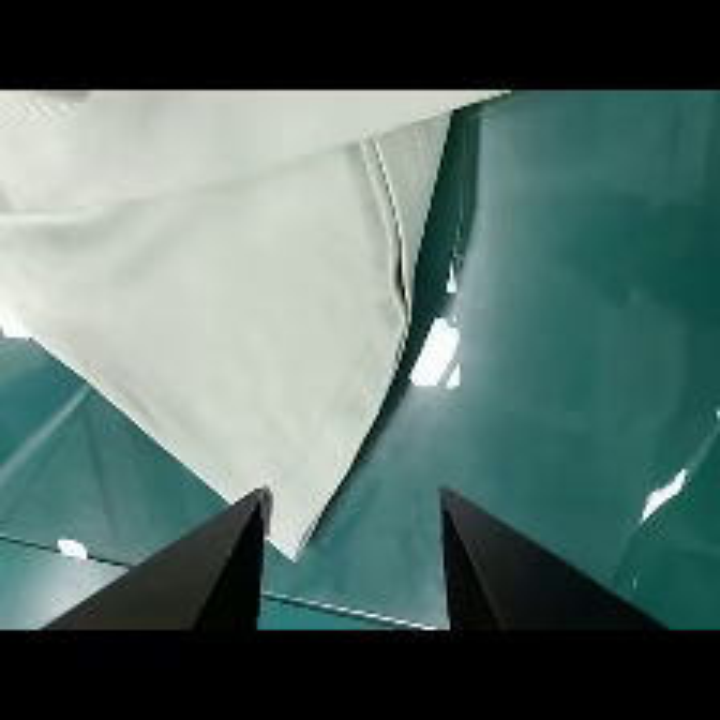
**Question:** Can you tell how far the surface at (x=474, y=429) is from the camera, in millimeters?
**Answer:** 292 mm

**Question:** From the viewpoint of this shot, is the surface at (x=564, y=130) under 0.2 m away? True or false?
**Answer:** false

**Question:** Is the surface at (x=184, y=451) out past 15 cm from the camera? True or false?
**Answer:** true

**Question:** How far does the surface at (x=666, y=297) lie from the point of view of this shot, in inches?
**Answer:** 9.6 in

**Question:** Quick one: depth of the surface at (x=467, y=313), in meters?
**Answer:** 0.275 m

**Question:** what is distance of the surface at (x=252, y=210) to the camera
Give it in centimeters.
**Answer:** 28.9 cm

